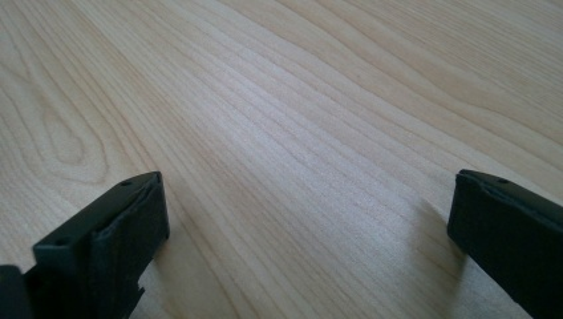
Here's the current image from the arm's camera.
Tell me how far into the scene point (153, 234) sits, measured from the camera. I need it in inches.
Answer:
approx. 3in
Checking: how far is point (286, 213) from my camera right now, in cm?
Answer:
approx. 10cm
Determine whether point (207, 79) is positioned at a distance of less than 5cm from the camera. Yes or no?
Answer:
no
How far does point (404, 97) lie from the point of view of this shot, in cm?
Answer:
approx. 12cm
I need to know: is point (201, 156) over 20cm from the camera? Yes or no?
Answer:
no
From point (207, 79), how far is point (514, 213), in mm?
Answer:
approx. 114mm
